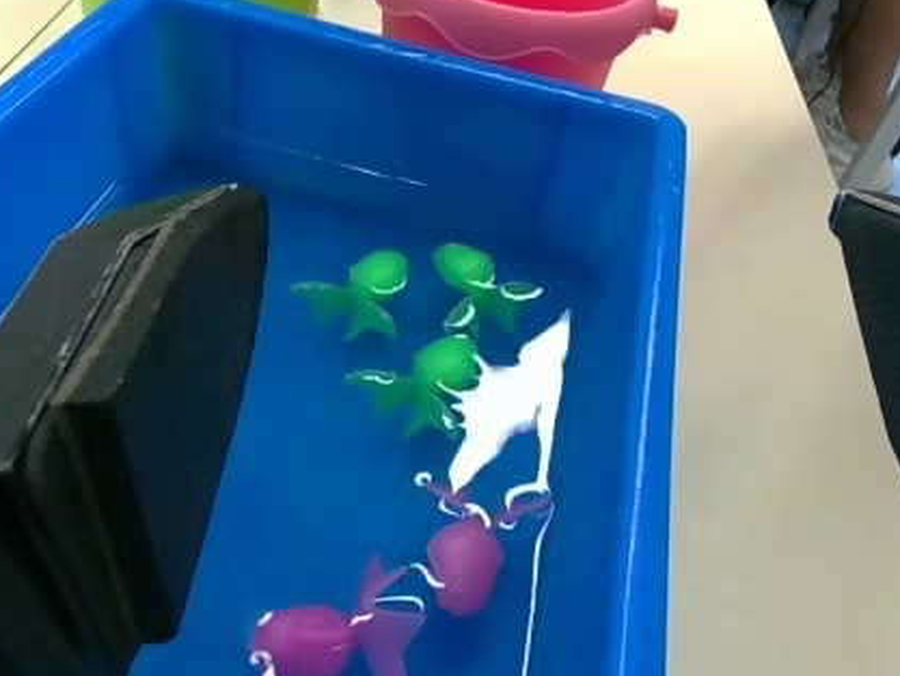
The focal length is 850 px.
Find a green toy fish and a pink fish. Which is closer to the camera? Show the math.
Green toy fish: at (378, 275), depth ≈ 28.7 cm
Pink fish: at (307, 642), depth ≈ 19.5 cm
Compare the depths: 19.5 < 28.7
Closer to the camera: pink fish
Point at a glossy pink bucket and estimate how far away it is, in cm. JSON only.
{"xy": [562, 20], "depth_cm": 30.5}
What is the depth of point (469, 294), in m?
0.298
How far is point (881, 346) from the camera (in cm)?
8.9
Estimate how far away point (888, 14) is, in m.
1.357
